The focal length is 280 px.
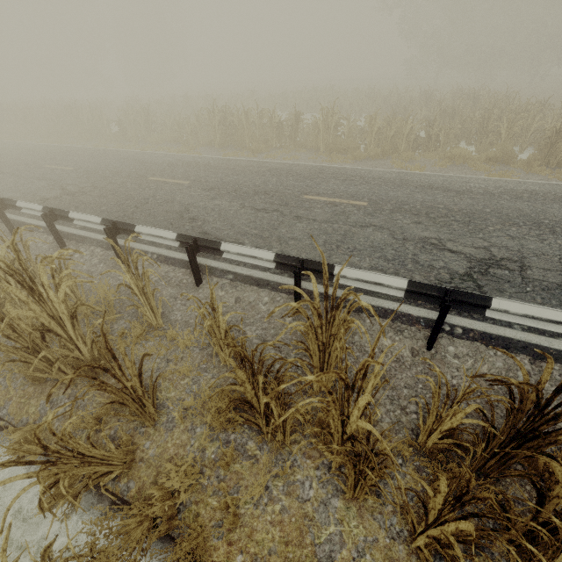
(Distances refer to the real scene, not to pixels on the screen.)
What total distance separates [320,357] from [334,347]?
0.78ft

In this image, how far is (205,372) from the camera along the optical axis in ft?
12.6

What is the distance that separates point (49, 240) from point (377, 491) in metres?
8.63

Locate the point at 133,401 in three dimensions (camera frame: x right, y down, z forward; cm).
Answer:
(-154, 126, 294)

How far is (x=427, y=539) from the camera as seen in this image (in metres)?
2.07

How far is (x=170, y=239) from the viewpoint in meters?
5.27

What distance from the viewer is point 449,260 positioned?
17.4ft

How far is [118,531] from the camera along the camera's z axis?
2492 mm

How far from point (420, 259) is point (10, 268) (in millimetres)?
5959

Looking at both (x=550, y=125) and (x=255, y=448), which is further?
(x=550, y=125)

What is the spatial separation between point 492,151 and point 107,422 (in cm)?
1392

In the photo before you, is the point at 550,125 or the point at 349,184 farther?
the point at 550,125

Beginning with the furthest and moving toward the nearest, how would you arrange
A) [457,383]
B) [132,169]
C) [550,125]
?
1. [550,125]
2. [132,169]
3. [457,383]

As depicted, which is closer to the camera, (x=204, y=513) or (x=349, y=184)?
(x=204, y=513)

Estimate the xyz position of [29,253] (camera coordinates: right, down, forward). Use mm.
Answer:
(-4305, -473, 4809)

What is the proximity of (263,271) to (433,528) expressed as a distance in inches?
163

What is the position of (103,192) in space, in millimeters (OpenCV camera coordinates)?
(-5730, -2844, 9055)

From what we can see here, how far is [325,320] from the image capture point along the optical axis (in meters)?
2.85

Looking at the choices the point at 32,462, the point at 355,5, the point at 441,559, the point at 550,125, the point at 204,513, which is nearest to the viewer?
the point at 32,462

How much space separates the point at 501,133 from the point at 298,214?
377 inches

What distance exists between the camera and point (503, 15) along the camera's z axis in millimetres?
26453
